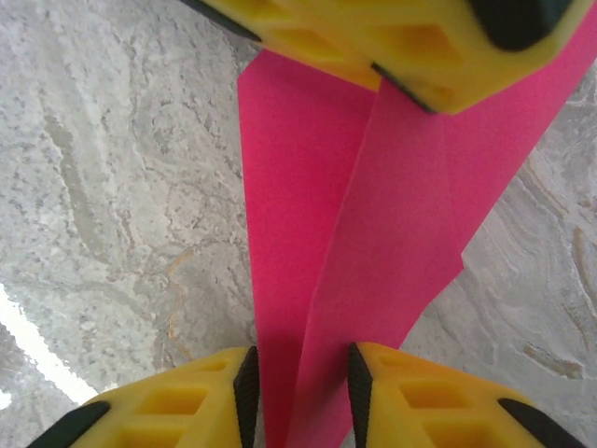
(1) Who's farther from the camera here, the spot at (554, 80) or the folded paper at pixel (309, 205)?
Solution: The spot at (554, 80) is the farther one.
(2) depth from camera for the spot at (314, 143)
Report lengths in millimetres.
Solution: Close to 118 mm.
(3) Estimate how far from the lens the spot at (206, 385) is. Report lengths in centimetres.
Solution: That's 7.0 cm.
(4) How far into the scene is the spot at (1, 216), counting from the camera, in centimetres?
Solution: Roughly 10.1 cm.
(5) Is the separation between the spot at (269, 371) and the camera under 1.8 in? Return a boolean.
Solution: false
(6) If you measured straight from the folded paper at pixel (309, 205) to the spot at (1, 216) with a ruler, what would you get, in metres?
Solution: About 0.088 m, straight-line.
